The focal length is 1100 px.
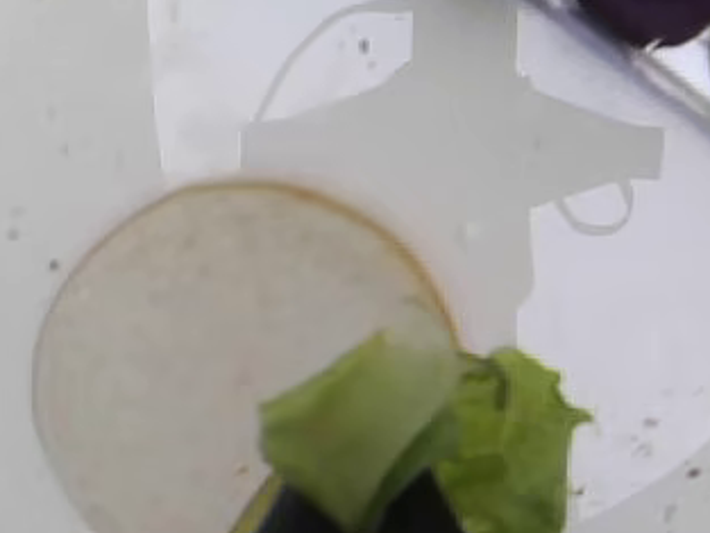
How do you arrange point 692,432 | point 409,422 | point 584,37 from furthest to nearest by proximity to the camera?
point 692,432, point 584,37, point 409,422

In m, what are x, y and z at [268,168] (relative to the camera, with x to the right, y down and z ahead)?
(-0.019, -0.021, 0.240)

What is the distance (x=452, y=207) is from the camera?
0.238 m

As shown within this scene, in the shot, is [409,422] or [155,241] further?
[155,241]

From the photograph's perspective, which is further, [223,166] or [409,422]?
[223,166]

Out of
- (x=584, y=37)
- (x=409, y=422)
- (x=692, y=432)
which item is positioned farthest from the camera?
(x=692, y=432)

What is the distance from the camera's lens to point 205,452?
0.803ft

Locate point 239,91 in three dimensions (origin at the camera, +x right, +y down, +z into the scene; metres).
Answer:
(-0.025, -0.037, 0.235)

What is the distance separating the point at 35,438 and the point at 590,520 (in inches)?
5.13

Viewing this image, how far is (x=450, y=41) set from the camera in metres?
0.229

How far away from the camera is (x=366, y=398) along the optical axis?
0.109 metres

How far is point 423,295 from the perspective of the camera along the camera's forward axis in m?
0.232

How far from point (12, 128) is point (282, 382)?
0.081 metres

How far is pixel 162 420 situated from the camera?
244 millimetres

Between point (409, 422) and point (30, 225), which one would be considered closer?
point (409, 422)

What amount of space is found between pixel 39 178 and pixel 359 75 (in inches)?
2.93

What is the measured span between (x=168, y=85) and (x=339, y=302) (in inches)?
2.33

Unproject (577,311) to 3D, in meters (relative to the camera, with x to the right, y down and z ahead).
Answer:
(0.049, 0.010, 0.242)

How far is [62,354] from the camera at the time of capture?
242mm

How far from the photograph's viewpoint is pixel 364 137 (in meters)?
0.236

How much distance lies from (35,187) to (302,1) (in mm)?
72

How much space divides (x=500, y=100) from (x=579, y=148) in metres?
0.020

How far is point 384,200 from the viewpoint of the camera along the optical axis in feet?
0.784
